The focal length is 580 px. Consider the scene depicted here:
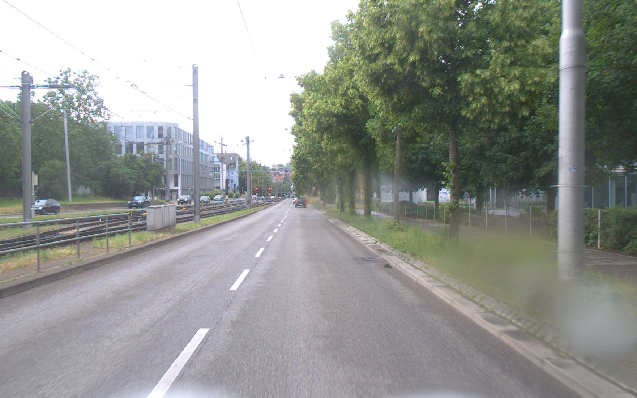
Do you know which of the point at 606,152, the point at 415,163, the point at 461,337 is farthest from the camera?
the point at 415,163

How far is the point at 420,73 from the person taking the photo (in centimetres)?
1314

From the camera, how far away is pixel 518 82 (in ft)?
39.2

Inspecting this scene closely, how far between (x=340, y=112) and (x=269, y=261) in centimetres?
1651

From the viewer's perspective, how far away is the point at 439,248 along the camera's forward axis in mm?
14092

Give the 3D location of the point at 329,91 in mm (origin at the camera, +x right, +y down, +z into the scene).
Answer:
(598, -5608, 31861)

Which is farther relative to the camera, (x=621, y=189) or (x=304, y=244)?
(x=621, y=189)

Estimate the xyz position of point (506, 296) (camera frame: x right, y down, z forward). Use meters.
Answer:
(2.60, 1.29, 8.10)

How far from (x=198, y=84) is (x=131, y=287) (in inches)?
859

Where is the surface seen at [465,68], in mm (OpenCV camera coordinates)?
(3379, -2873, 13465)

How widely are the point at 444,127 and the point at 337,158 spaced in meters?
26.1

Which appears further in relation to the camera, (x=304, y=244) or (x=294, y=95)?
(x=294, y=95)

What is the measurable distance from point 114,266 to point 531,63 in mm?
10207

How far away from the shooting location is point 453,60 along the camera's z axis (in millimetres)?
13710

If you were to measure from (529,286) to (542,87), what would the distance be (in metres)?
5.13

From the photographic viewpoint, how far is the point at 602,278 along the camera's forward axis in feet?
31.9

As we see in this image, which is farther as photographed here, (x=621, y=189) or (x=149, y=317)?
(x=621, y=189)

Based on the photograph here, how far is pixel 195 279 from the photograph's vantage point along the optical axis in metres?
11.1

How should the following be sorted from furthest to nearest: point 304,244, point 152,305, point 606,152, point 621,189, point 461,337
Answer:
point 621,189 → point 304,244 → point 606,152 → point 152,305 → point 461,337

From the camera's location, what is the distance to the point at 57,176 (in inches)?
2905

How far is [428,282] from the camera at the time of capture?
1040cm

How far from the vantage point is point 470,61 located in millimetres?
13463

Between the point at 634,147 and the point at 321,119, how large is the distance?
676 inches
